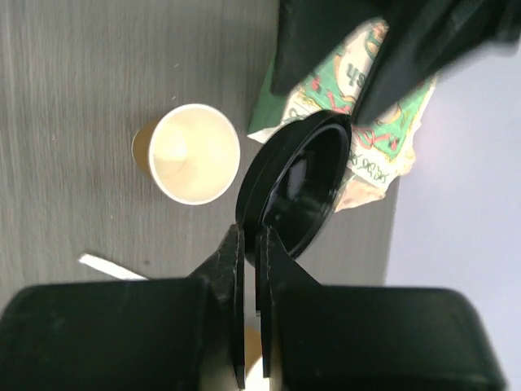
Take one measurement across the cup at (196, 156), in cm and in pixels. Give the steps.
Physical size: about 8.7 cm
Opposite edges: (160, 119), (227, 188)
Size in the image = sqrt((227 - 160)^2 + (188 - 119)^2) = 96 px
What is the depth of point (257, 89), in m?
0.419
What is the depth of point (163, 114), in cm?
34.6
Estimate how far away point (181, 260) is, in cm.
39.2
